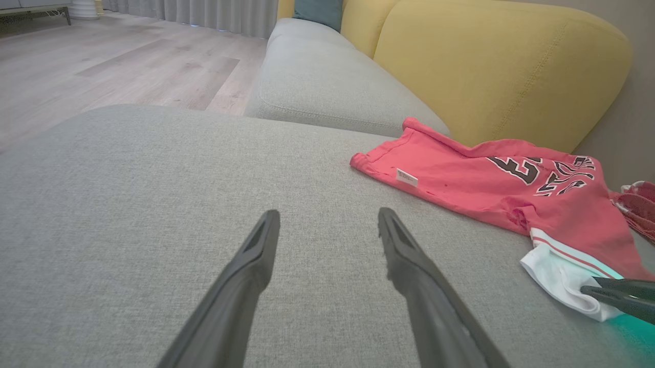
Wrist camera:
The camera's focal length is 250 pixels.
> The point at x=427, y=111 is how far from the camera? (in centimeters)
Its depth is about 74.1 centimeters.
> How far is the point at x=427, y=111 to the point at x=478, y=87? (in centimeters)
Around 14.0 centimeters.
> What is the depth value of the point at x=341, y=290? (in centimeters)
Maybe 18.7 centimeters.
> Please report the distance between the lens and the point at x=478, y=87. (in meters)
Maybe 0.669 meters.
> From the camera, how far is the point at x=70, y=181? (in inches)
Estimated at 8.5 inches.
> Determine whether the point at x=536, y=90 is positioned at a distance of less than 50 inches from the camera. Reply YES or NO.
YES
